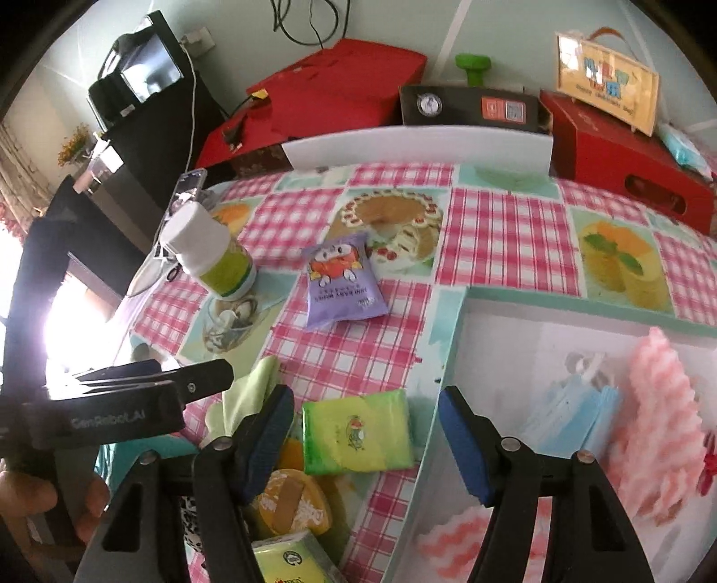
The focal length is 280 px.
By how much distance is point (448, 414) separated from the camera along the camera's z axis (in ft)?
0.327

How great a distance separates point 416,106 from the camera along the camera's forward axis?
0.267 metres

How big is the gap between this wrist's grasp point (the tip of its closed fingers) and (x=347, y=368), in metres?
0.064

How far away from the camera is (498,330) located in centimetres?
17.1

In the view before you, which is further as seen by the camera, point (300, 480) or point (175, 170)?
point (175, 170)

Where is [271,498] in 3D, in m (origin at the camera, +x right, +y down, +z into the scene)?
(-0.057, 0.114, 0.137)

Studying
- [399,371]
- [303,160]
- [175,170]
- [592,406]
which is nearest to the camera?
[592,406]

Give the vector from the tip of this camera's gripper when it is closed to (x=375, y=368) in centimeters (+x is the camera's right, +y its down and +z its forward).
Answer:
(0.7, -0.1, 5.7)

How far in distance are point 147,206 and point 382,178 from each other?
668 mm

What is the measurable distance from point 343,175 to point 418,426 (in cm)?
29.5

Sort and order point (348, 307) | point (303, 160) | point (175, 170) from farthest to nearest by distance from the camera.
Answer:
point (175, 170) → point (303, 160) → point (348, 307)

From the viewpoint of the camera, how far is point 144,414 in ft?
0.235

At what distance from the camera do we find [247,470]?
0.065 m

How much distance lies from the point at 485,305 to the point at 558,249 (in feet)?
0.335

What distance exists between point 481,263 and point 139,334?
1.350 feet

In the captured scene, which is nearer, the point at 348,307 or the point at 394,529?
the point at 394,529

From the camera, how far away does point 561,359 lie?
0.147 meters

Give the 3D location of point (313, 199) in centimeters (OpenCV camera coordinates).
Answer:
(-6.0, -13.9, 30.5)

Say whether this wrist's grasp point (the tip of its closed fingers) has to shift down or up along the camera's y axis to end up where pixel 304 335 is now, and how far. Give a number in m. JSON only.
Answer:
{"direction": "up", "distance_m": 0.021}

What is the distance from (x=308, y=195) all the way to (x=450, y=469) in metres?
0.318

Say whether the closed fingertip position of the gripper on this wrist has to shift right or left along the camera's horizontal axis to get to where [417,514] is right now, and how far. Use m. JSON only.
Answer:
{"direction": "right", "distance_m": 0.030}

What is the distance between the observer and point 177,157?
46.0 centimetres

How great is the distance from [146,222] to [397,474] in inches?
36.18

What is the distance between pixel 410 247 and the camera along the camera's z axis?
23.1 centimetres

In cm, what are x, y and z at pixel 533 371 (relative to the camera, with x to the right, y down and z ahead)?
(10.9, 3.6, 15.1)

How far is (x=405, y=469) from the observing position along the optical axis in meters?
0.147

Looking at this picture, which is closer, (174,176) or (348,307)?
(348,307)
